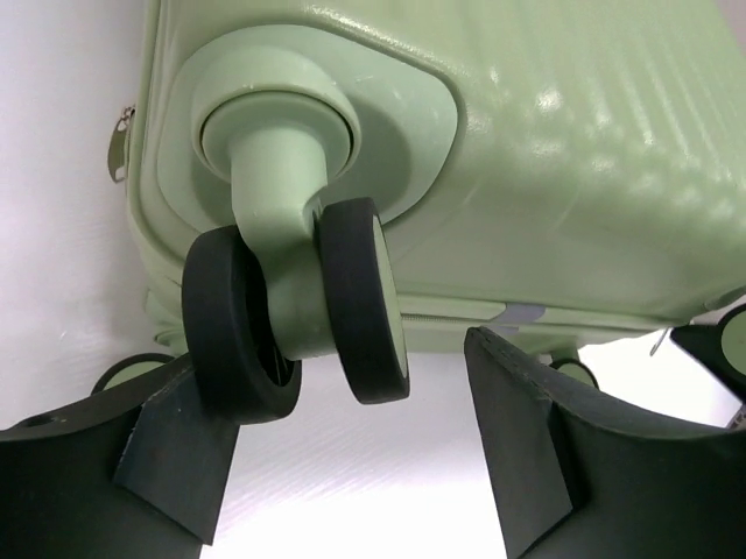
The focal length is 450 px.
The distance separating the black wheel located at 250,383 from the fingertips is six centimetres.
